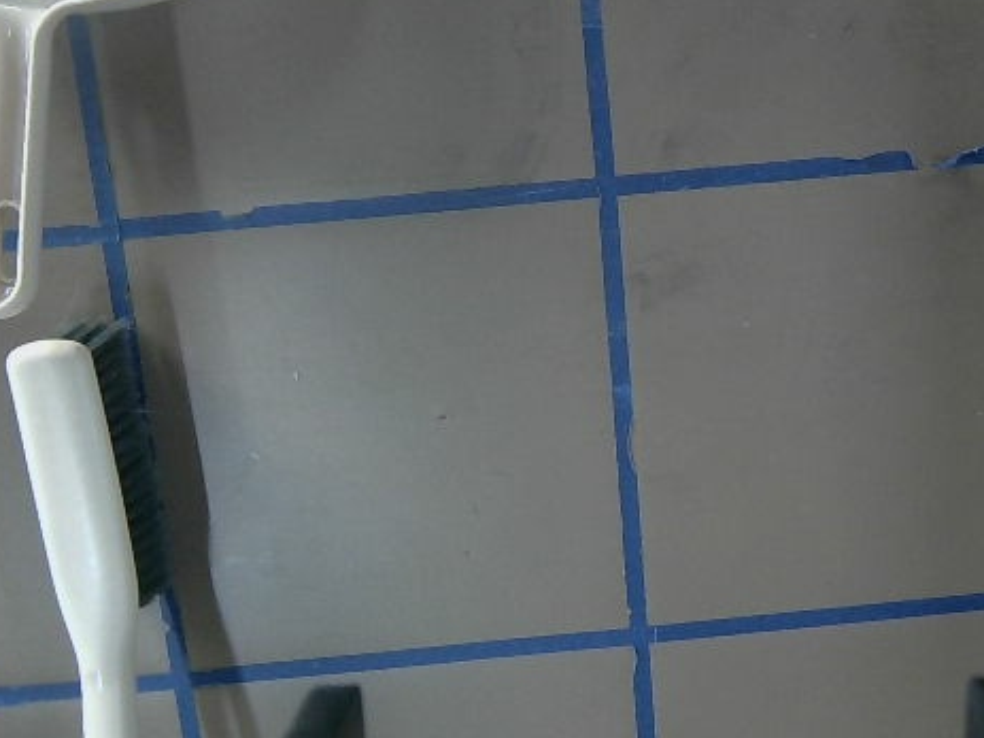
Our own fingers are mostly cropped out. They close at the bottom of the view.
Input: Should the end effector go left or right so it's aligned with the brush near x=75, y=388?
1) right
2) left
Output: 2
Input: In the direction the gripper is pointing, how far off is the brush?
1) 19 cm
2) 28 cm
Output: 2
